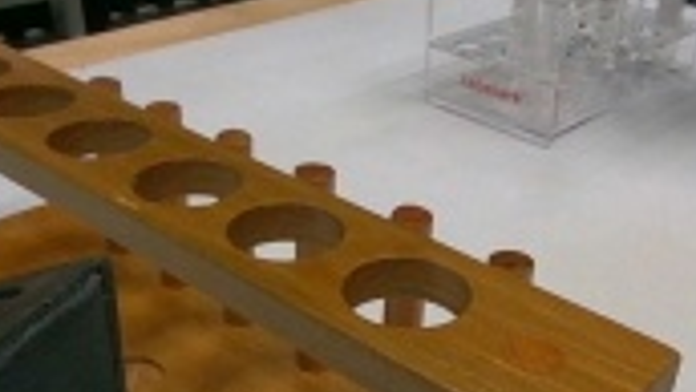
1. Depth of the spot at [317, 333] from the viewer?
About 14.7 cm.
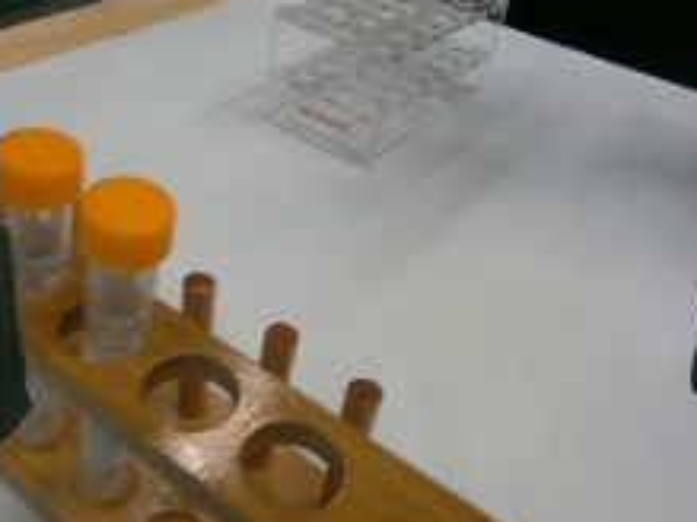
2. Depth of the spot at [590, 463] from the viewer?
About 27.5 cm.
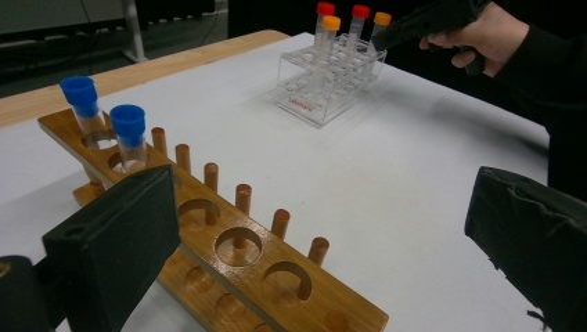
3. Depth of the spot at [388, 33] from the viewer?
About 40.4 cm.
